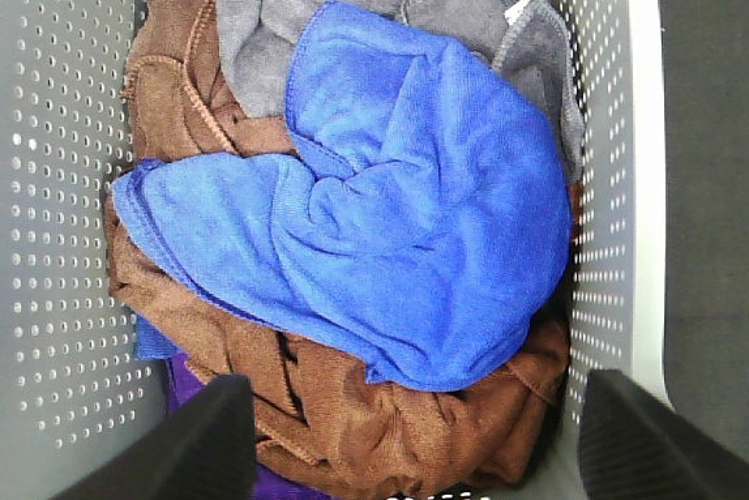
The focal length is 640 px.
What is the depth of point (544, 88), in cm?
34.0
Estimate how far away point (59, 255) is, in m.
0.302
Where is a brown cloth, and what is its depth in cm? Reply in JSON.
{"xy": [349, 437], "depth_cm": 32.6}
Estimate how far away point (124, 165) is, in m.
0.358
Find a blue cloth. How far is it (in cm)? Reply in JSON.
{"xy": [407, 248], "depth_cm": 33.9}
